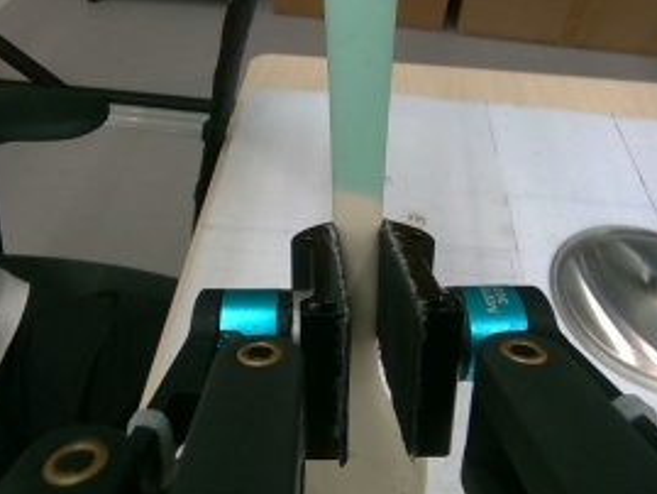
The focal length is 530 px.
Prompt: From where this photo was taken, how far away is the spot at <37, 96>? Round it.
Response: Its depth is about 20 inches.

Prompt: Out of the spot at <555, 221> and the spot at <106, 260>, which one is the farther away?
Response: The spot at <106, 260> is further.

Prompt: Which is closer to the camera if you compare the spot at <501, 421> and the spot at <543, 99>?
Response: It looks like the spot at <501, 421> is nearer.

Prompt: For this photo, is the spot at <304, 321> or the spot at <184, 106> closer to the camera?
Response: Closer: the spot at <304, 321>

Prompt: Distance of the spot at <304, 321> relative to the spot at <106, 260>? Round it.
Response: 47 inches

